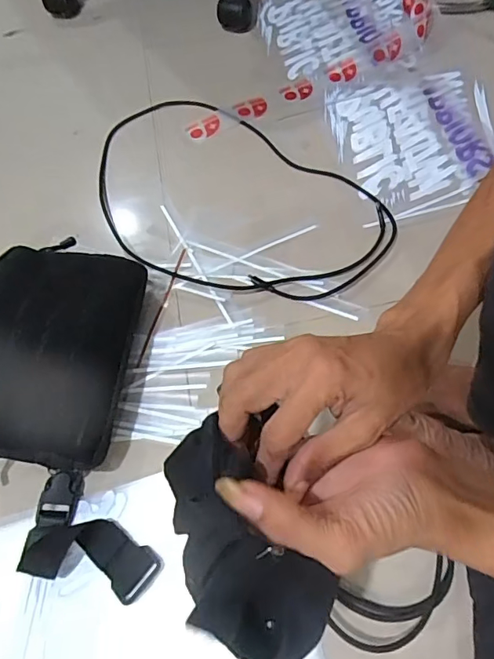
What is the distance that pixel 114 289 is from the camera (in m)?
0.556

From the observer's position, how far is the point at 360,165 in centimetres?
67.4

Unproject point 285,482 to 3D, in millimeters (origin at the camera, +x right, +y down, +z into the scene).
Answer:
(22, 85, 267)

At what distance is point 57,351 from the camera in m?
0.513

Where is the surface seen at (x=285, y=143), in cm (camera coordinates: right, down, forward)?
(5.9, -28.6, 70.3)

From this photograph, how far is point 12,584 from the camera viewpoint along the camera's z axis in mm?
488

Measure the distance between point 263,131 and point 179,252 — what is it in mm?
249

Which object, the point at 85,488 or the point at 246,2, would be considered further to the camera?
the point at 246,2

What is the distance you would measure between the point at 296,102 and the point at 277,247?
28.7 cm

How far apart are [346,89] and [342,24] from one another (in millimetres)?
197

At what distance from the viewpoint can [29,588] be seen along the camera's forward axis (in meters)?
0.482

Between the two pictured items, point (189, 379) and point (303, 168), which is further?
point (303, 168)

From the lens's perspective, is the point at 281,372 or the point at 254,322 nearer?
the point at 281,372

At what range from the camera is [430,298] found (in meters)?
0.316

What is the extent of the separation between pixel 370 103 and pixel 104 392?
1.961 feet

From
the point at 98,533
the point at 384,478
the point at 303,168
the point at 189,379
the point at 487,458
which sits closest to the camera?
the point at 384,478

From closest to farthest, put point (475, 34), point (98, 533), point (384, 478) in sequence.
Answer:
point (384, 478), point (98, 533), point (475, 34)

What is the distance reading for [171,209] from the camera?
26.25 inches

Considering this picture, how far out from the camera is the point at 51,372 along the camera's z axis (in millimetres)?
503

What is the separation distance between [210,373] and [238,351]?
0.138 ft

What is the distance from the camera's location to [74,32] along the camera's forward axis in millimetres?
958

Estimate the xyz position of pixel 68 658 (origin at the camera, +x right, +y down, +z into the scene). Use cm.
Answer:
(-16.1, 29.8, 45.9)

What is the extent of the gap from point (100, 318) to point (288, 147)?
385mm
